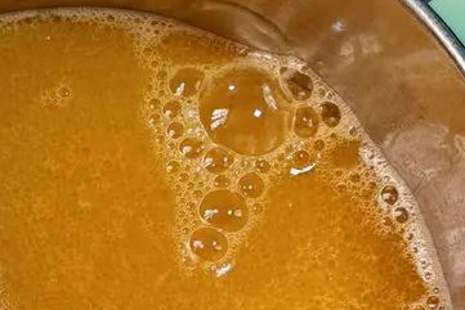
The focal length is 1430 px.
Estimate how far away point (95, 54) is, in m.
0.266
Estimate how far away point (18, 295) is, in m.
0.254
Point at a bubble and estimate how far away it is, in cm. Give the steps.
Position in the image: (244, 112)
Opposite edges: (210, 84), (282, 142)
Size in the image = √((282 − 210)² + (142 − 84)²) = 92 px
Physical size ≈ 1.7 cm
Depth = focal length × physical size ÷ size in the image = 1430 × 1.7 ÷ 92 = 26.4 cm
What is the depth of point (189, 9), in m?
0.263
